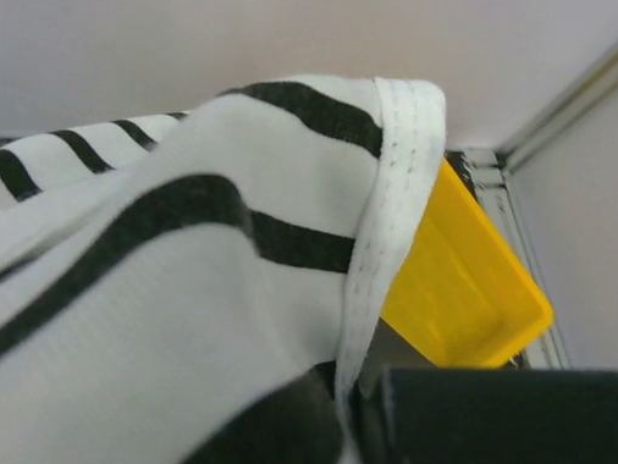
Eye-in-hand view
depth from camera for the spot at pixel [98, 5]
a) 215 millimetres
b) 131 millimetres
c) 574 millimetres
d) 351 millimetres
d
What is the Euclidean distance between the spot at pixel [520, 463] and the spot at pixel [98, 5]?
a) 808 millimetres
b) 405 millimetres
b
in the picture how much farther away the spot at pixel [548, 116] is than the spot at pixel [182, 25]
a) 65 millimetres
b) 183 millimetres
c) 109 millimetres
d) 39 millimetres
b
